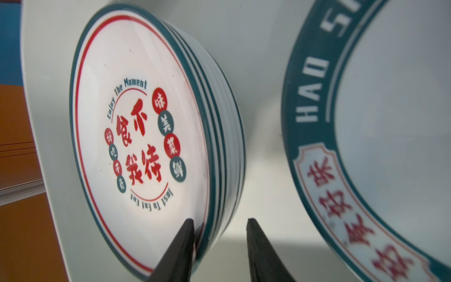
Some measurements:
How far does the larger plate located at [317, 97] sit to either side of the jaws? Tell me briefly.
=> Best guess: 5.2 centimetres to the right.
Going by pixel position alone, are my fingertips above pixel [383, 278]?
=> Yes.
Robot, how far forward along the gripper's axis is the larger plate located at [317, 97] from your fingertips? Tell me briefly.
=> Still 2.0 centimetres.
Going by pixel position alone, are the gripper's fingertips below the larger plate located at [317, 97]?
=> Yes.
